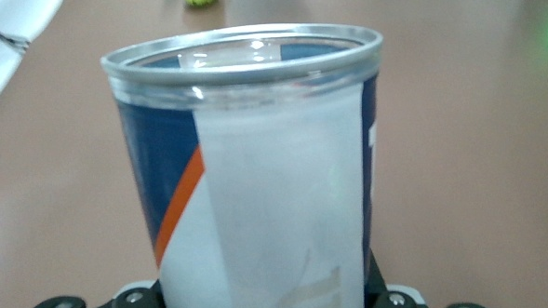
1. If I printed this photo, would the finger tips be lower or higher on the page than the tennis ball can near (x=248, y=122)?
lower
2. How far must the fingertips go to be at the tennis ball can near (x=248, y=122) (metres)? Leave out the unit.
0.112
